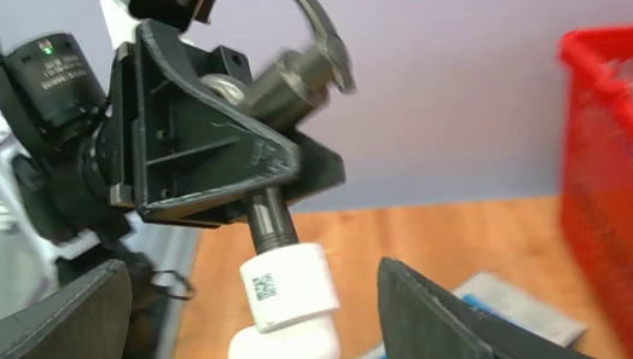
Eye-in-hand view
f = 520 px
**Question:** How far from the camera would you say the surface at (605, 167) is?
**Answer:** 20.1 inches.

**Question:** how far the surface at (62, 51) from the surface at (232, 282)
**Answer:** 15.3 inches.

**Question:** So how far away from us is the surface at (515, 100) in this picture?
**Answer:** 28.6 inches.

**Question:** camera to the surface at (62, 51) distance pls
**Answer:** 12.1 inches.

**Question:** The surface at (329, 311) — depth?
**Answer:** 7.9 inches.

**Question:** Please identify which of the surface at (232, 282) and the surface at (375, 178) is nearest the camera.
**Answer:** The surface at (232, 282).

